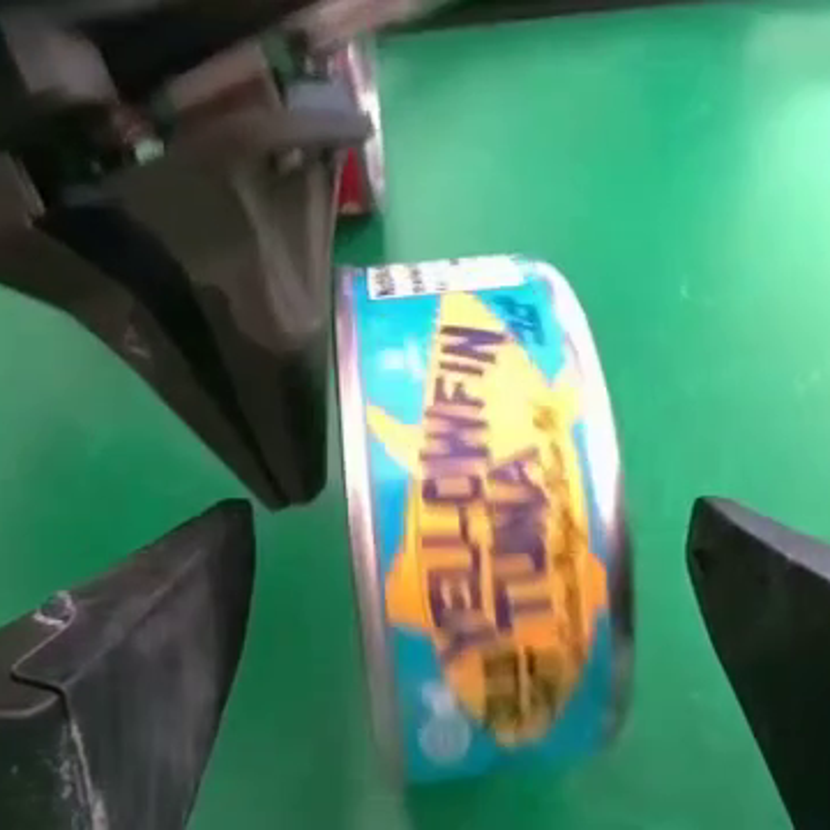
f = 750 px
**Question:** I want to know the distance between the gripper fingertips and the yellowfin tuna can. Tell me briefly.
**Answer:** 1.2 centimeters from the fingertips.

